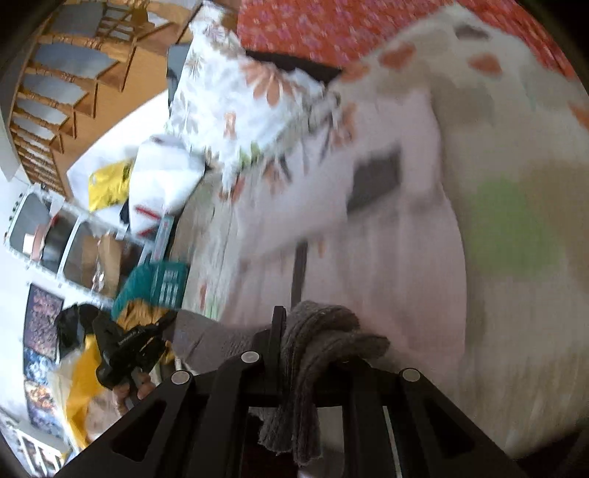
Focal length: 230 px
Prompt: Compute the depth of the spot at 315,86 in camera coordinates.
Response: 44.7 cm.

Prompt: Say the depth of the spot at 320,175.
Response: 34.7 cm.

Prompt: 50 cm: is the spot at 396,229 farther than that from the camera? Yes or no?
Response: No.

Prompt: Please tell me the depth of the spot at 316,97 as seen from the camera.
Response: 43.2 cm.

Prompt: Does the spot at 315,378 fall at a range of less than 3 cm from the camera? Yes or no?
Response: No.

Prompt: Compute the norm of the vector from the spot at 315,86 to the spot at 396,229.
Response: 45.6 cm.

